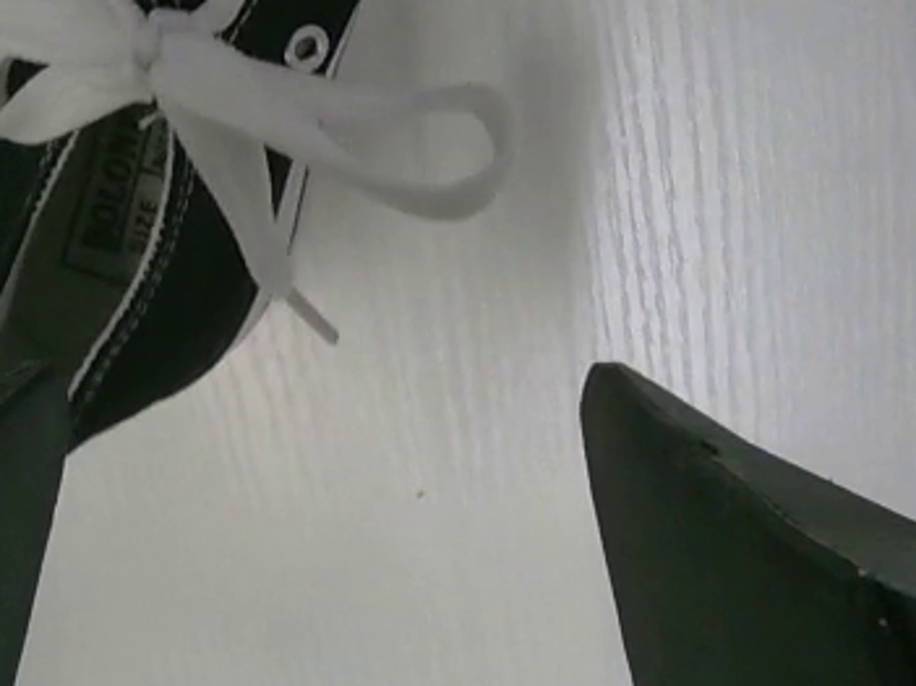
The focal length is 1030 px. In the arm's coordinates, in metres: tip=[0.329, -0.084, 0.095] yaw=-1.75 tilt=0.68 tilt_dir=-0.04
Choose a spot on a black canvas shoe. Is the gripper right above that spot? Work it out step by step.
Black canvas shoe: pixel (183, 97)
Going straight down, the gripper lands at: (369, 264)
Offset right in the image ≈ -0.018 m
Offset up in the image ≈ 0.042 m
Image right, in the arm's axes = (cos(yaw), sin(yaw)) = (cos(-1.75), sin(-1.75)) = (-0.178, -0.984)
Image up, in the arm's axes = (-sin(yaw), cos(yaw)) = (0.984, -0.178)
Move = offset right × image right + offset up × image up = -0.018 × (-0.178, -0.984) + 0.042 × (0.984, -0.178) = (0.045, 0.010) m
New position = tip + move = (0.329, -0.084) + (0.045, 0.010) = (0.374, -0.074) m
Distance to move = √(0.045² + 0.010²) = 0.046 m
Lined up (within 0.02 m)? 0.046 ≥ 0.02, so no
